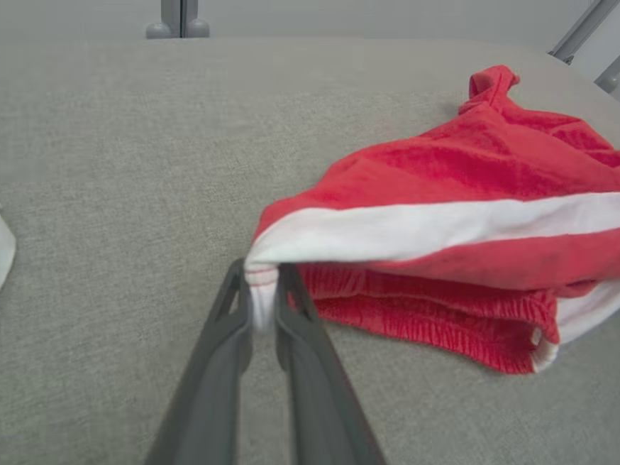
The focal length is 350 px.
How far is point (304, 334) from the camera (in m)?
0.076
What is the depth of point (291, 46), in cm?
33.9
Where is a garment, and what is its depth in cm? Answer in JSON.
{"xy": [482, 231], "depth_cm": 13.6}
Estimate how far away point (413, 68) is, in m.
0.360
